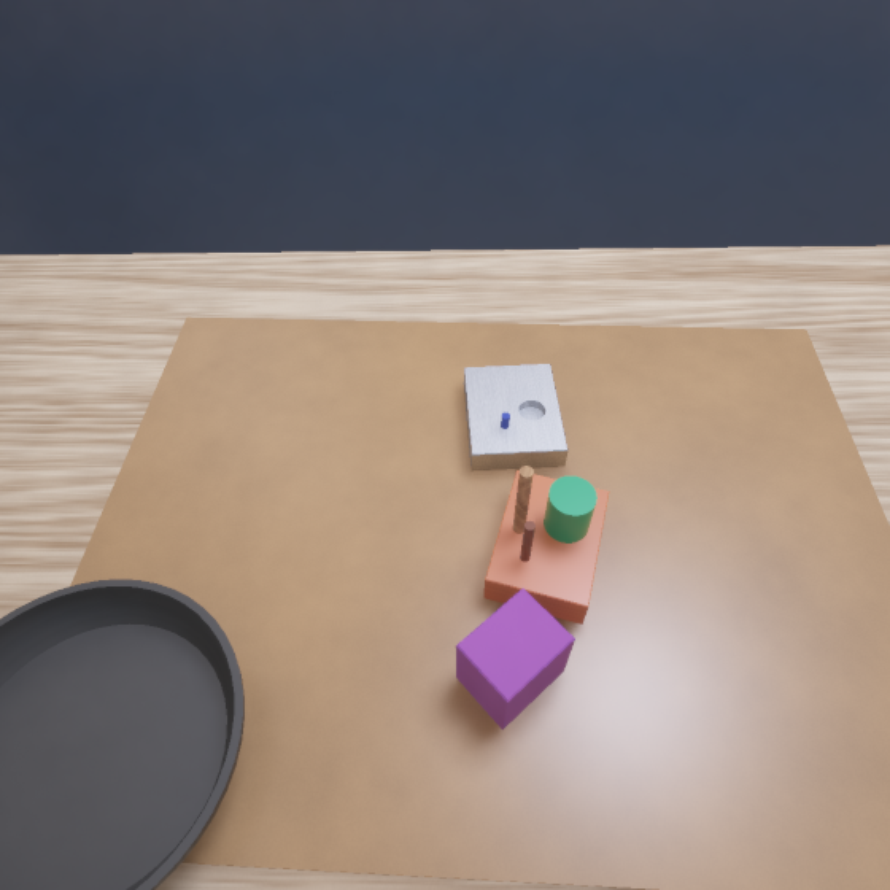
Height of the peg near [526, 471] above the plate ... 5 cm
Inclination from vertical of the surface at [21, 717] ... 90°
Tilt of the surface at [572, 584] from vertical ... 90°
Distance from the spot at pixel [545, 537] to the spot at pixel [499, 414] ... 8 cm
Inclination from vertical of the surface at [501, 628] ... 90°
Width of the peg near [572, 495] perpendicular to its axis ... 2 cm
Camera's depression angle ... 52°
